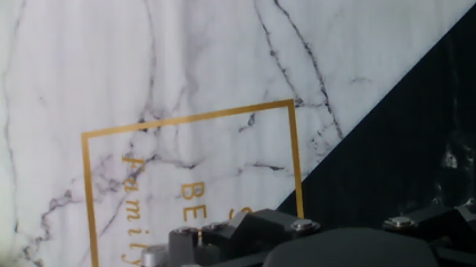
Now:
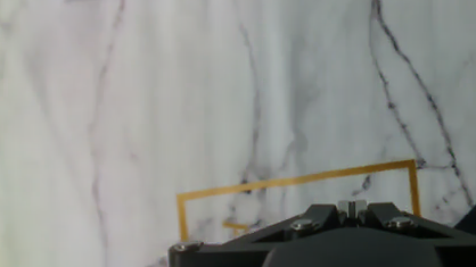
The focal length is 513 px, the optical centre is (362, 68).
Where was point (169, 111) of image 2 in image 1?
[74, 60]
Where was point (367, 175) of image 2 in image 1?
[252, 113]
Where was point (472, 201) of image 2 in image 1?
[341, 134]
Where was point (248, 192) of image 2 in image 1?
[145, 130]
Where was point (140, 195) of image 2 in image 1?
[48, 135]
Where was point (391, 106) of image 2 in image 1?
[272, 53]
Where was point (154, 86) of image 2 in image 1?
[61, 37]
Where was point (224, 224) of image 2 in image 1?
[124, 159]
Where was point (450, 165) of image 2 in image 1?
[323, 103]
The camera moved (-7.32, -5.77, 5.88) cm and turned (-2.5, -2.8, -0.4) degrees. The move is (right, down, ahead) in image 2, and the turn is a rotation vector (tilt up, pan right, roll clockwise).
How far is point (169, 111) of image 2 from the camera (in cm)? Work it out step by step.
Same point in image 1: (74, 60)
Lens distortion: small
Corrected for the turn = (74, 60) rotated by (2.5, 2.8, 0.4) degrees = (106, 36)
Shift in y = 36 - 111 = -75 px
Pixels from centre = 36 - 68 = -32 px
Depth = (focal length * move down - pixels from centre * move ahead) / shift = (513 * (-5.77) - (-32) * 5.88) / (-75) = (-2960.01 - (-188.16)) / (-75) = -2771.85 / (-75) = 37.0 cm
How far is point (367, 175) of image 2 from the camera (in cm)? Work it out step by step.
Same point in image 1: (252, 113)
Lens distortion: small
Corrected for the turn = (252, 113) rotated by (2.5, 2.8, 0.4) degrees = (278, 90)
Shift in x = 278 - 367 = -89 px
Pixels from centre = 278 - 362 = -84 px
Depth = (focal length * move right - pixels from centre * move ahead) / shift = (513 * (-7.32) - (-84) * 5.88) / (-89) = (-3755.16 - (-493.92)) / (-89) = -3261.24 / (-89) = 36.6 cm
